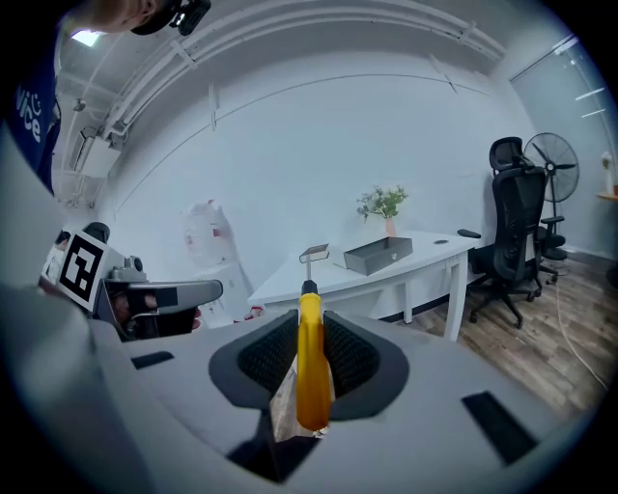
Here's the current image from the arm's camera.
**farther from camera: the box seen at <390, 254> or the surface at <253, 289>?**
The surface at <253, 289>

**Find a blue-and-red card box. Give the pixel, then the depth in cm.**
Not visible

